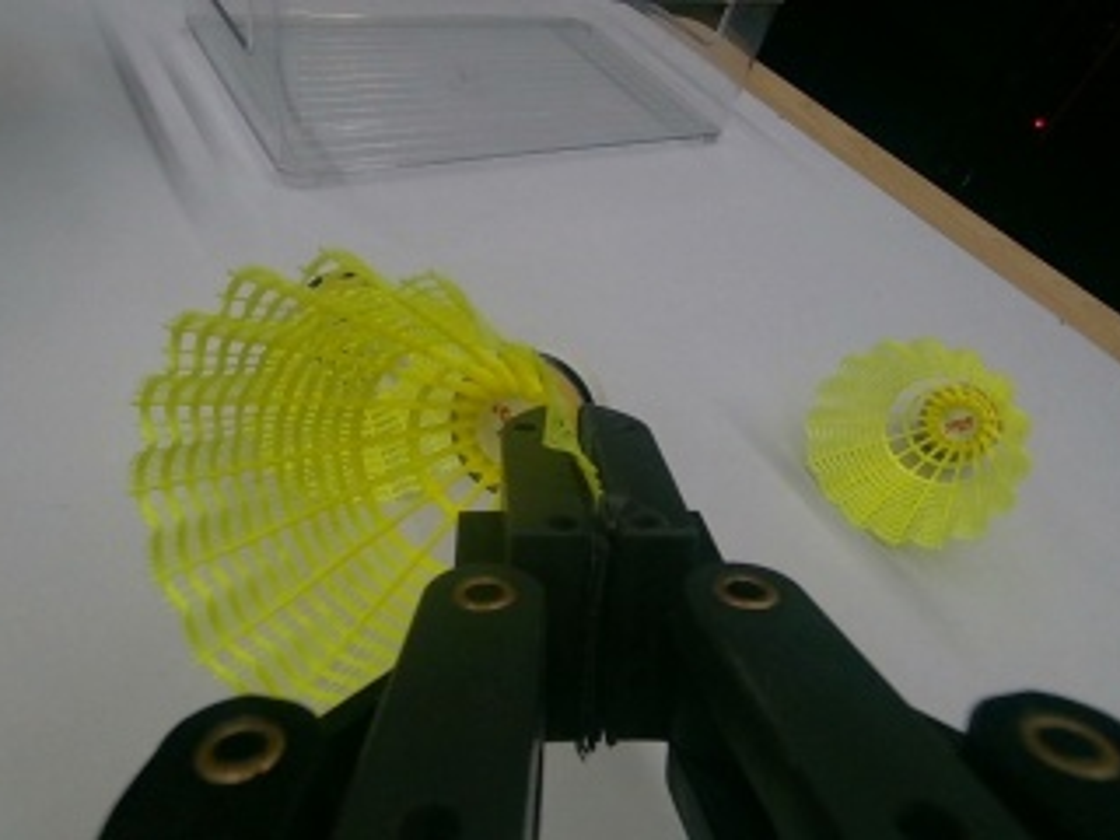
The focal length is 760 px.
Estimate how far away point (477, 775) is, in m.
0.052
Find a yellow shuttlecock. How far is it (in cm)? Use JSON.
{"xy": [918, 425], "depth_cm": 27.6}
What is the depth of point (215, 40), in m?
0.379
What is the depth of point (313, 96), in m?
0.362
